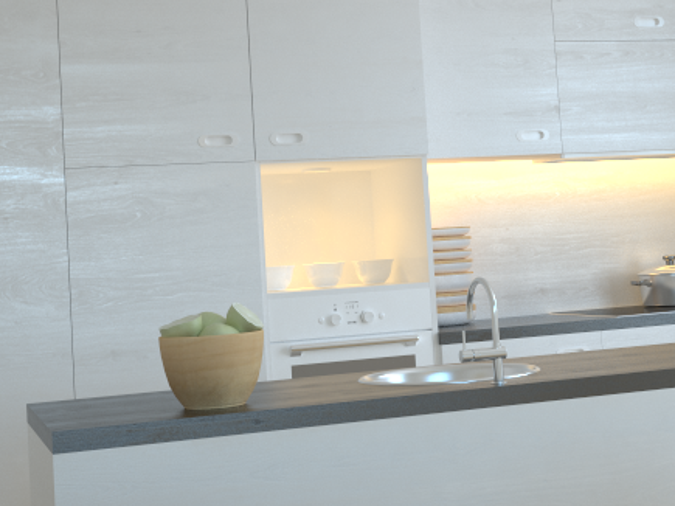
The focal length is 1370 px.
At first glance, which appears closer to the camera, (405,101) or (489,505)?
(489,505)

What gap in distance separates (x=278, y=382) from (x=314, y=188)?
2.02 m

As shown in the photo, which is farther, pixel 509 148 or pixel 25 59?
pixel 509 148

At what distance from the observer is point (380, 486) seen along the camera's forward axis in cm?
266

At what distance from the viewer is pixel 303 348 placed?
14.7ft

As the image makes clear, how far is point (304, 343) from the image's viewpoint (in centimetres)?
451

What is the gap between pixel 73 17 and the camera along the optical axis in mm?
4295

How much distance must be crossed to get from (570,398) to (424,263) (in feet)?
6.29

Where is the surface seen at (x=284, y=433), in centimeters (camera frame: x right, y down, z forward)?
(-10, 34, 261)

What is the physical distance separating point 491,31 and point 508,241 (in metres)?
0.87

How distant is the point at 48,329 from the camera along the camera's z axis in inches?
168

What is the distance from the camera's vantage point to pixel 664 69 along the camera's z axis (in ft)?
16.8

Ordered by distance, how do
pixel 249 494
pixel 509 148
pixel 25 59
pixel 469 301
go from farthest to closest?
pixel 509 148
pixel 25 59
pixel 469 301
pixel 249 494

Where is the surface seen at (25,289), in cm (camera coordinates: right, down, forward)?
(-94, 11, 424)

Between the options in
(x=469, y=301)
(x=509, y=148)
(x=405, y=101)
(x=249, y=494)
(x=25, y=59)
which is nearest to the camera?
(x=249, y=494)

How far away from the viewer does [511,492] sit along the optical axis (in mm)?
2738

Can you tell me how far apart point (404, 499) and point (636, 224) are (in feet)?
10.1

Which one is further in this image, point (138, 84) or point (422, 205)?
point (422, 205)

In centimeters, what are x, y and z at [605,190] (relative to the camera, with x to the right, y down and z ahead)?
(108, -25, 547)

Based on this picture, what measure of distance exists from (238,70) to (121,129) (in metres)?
0.42

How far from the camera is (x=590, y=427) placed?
279cm

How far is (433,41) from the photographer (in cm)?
485

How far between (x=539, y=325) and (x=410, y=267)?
0.49 metres
